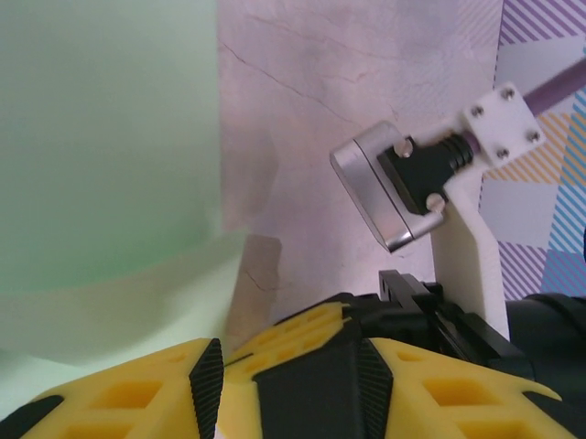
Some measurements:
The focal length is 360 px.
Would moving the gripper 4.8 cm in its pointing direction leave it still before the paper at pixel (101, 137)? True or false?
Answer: false
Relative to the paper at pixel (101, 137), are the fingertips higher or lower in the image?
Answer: lower
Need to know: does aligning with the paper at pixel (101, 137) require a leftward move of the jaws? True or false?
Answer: true
